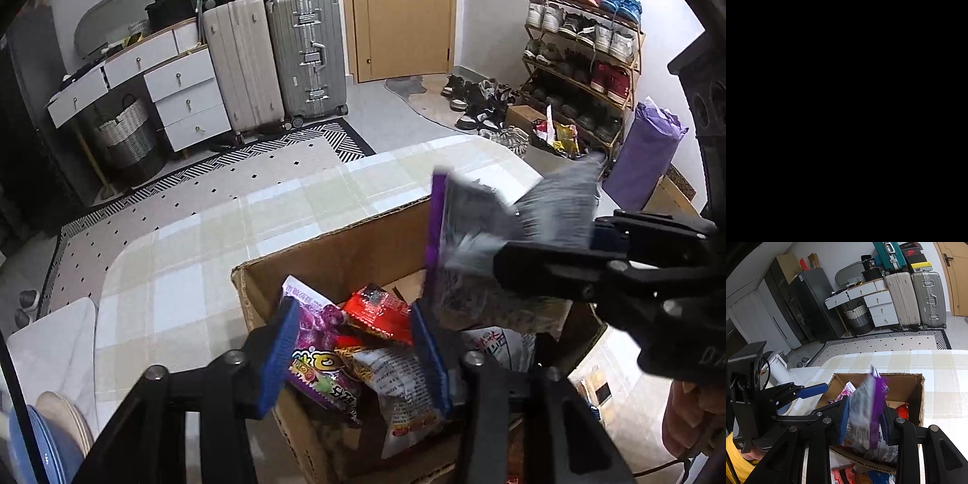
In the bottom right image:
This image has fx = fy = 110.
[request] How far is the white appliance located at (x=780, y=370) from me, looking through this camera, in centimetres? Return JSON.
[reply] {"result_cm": 93.2}
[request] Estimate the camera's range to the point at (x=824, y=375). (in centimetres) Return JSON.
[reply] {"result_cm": 53.7}
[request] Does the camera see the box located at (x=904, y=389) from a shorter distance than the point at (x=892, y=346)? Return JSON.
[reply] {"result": true}
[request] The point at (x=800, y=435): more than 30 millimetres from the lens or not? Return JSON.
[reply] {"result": true}
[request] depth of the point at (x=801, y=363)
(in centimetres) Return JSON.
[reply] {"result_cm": 206.5}
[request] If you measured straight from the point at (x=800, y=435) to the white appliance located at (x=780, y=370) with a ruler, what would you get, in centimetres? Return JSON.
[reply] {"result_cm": 105.0}
